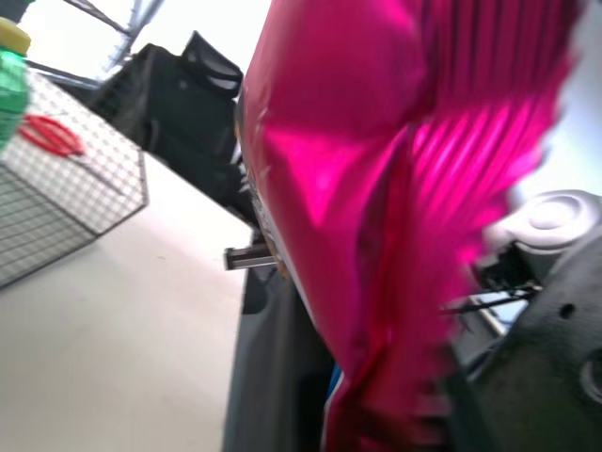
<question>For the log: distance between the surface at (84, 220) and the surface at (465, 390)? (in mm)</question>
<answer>459 millimetres</answer>
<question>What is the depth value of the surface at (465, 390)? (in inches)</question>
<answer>2.4 inches</answer>
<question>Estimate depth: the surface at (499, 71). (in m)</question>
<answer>0.062 metres</answer>
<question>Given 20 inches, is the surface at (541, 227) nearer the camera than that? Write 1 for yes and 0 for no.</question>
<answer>1</answer>
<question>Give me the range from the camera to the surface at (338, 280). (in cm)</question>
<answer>6.8 centimetres</answer>
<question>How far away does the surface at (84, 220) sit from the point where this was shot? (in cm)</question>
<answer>42.4 centimetres</answer>
